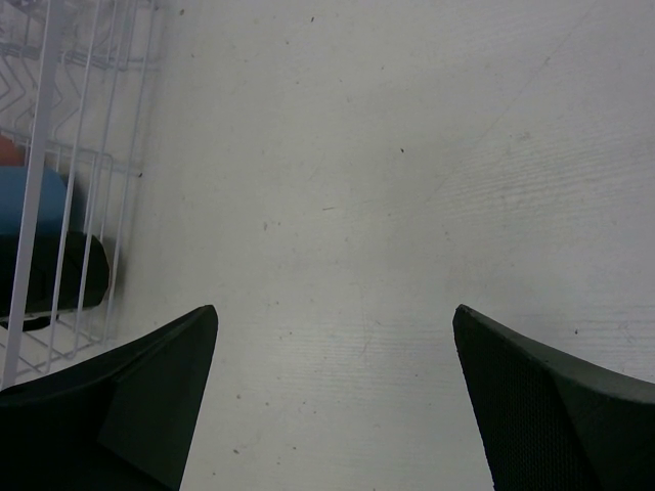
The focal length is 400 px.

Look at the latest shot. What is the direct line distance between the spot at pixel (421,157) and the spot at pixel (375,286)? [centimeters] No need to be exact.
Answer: about 10 cm
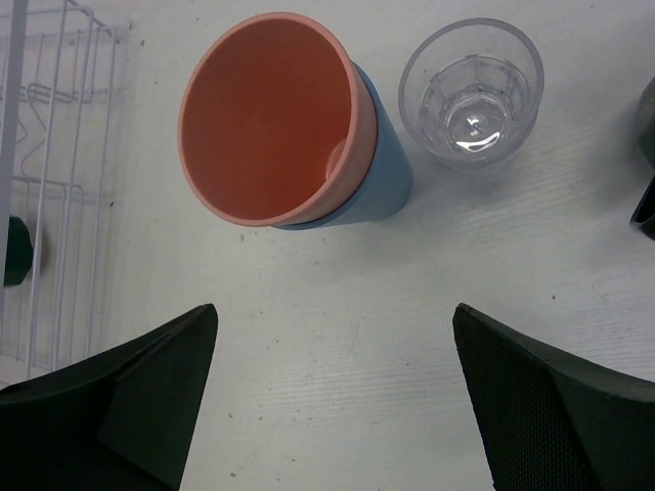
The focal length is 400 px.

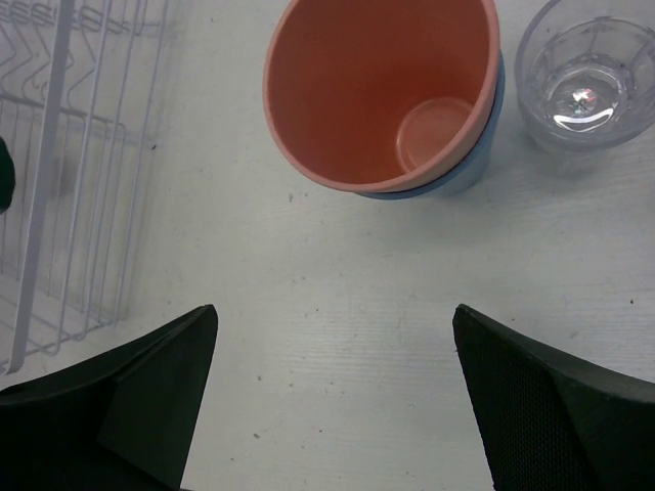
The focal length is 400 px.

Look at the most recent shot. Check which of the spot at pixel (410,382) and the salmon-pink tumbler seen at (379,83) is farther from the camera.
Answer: the spot at pixel (410,382)
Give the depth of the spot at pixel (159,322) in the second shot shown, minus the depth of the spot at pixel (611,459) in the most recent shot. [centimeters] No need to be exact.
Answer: 33 cm
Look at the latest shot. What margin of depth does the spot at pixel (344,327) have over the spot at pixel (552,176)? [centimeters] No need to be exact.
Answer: about 6 cm
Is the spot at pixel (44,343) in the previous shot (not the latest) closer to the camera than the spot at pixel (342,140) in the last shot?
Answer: no
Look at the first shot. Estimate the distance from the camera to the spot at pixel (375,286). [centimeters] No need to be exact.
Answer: about 31 cm
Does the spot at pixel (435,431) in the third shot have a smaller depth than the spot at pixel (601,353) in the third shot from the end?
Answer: no
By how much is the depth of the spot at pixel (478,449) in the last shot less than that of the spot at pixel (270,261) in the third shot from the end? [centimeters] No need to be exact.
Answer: 7 cm
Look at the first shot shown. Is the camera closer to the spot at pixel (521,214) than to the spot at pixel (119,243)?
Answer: yes
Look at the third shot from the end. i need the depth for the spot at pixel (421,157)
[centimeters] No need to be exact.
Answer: about 29 cm
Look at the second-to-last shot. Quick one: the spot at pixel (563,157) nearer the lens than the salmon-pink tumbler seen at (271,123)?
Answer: no
